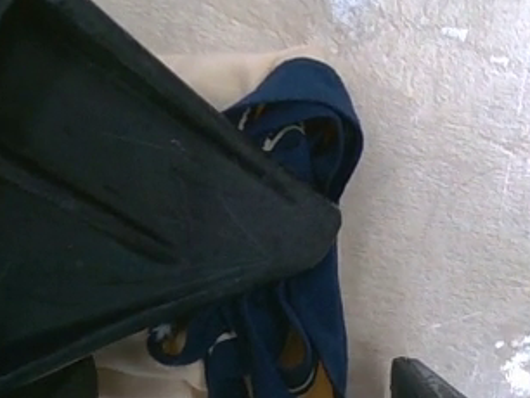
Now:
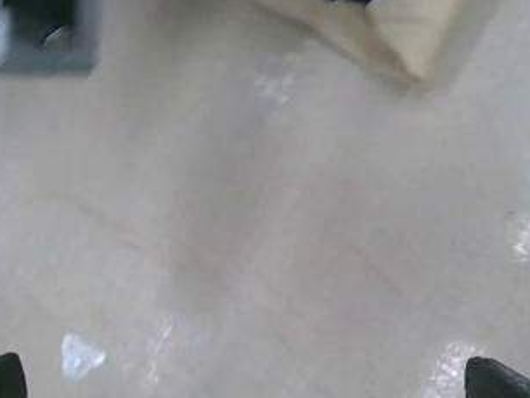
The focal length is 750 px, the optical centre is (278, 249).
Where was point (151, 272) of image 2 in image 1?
out of view
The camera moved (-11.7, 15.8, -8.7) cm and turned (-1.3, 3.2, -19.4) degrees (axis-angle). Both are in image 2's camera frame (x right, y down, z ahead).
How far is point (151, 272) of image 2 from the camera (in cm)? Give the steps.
In image 1: out of view, so can't triangulate
Depth by eye ~ 27.7 cm
